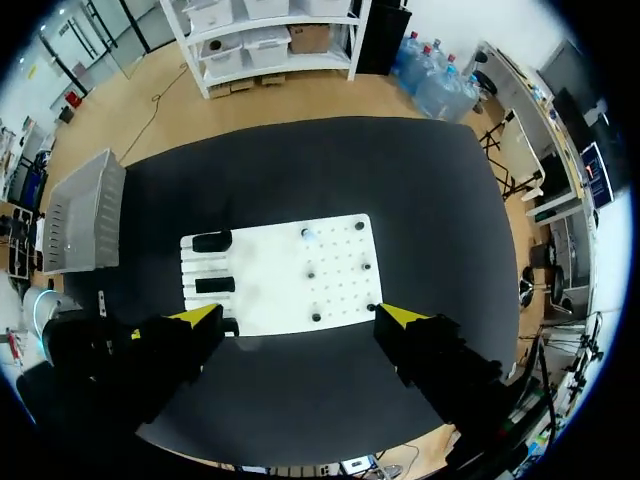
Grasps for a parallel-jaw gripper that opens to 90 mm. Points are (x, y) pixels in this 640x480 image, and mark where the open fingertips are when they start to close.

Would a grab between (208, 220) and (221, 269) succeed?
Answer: Yes

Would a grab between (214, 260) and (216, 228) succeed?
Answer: Yes

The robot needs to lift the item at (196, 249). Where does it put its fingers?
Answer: [[215, 228], [217, 260]]

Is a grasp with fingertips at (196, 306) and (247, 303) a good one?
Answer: No

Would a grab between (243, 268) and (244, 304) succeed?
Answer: No

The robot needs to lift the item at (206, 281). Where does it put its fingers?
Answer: [[217, 270], [219, 299]]

